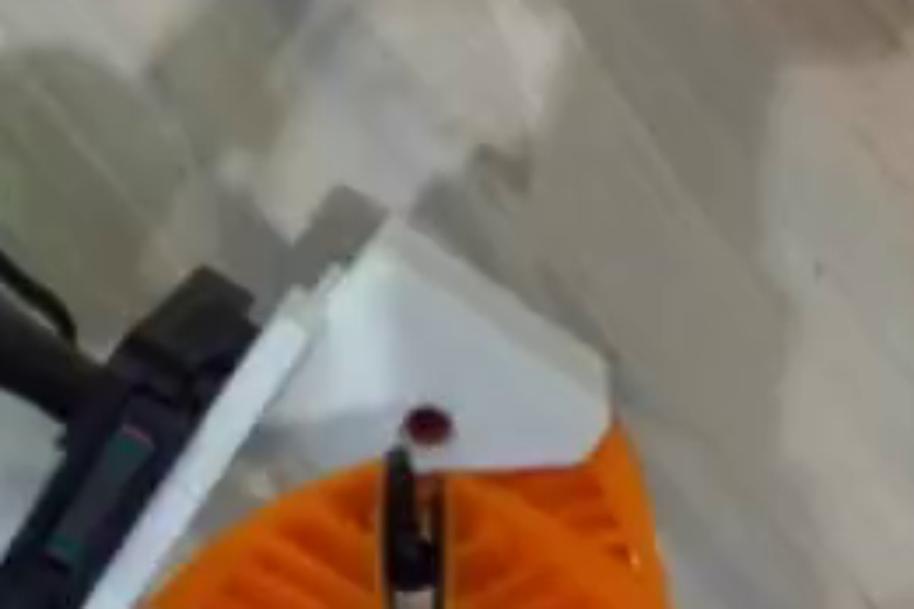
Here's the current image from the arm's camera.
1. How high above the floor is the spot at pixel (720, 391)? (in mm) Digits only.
0
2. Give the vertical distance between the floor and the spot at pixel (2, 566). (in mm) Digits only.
196
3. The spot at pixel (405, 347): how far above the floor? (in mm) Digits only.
180
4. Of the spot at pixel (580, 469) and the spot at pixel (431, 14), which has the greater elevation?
spot at pixel (580, 469)
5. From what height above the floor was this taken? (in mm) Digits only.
391
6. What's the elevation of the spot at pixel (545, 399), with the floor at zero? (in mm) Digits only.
179
